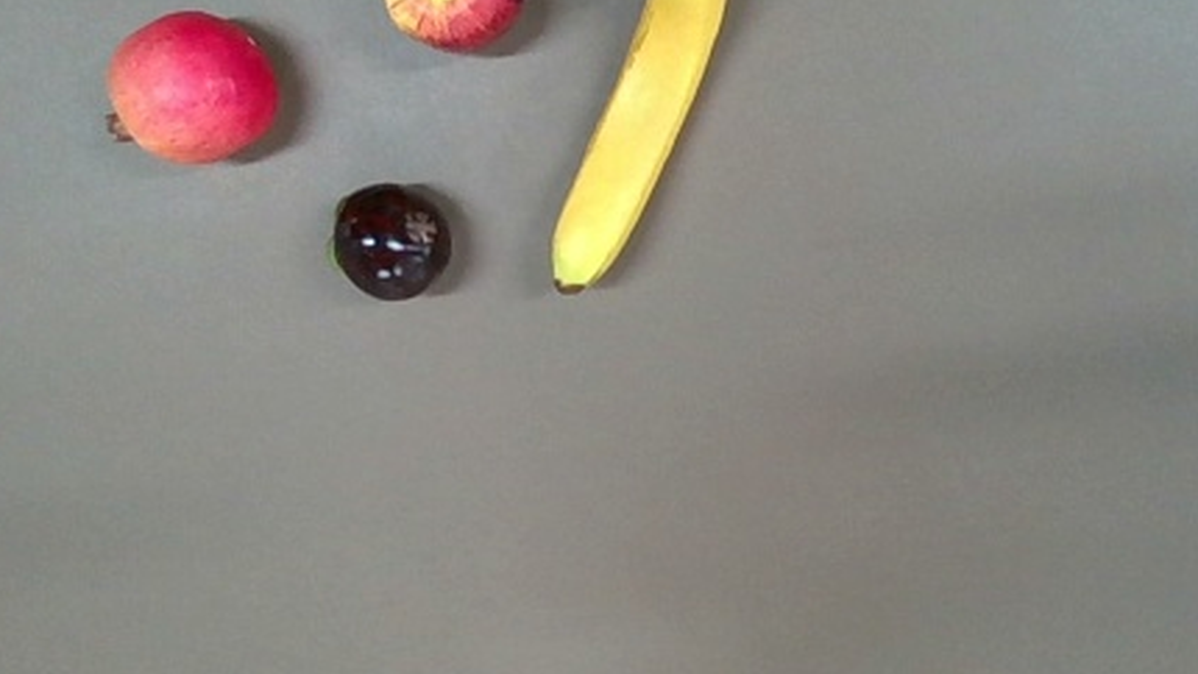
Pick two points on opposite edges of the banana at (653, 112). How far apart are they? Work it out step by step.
Actual span: about 3.7 cm
Opposite edges: (610, 96), (680, 123)
Span in the image = sqrt((680 - 610)^2 + (123 - 96)^2) = 75 px
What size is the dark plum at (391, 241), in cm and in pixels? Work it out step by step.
Actual span: about 6.0 cm
Opposite edges: (348, 198), (433, 283)
Span in the image = sqrt((433 - 348)^2 + (283 - 198)^2) = 120 px
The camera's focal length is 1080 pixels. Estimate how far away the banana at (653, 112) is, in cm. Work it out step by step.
Depth = focal length * actual span / span in the image = 1080 * 3.7 / 75 = 53.3 cm
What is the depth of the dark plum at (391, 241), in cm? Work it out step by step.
Depth = focal length * actual span / span in the image = 1080 * 6.0 / 120 = 54.0 cm
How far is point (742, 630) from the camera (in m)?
0.630
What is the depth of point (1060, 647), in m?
0.621
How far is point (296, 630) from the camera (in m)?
0.646
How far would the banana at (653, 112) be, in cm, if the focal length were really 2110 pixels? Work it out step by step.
Depth = focal length * actual span / span in the image = 2110 * 3.7 / 75 = 104.1 cm
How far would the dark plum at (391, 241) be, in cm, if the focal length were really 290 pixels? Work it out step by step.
Depth = focal length * actual span / span in the image = 290 * 6.0 / 120 = 14.5 cm
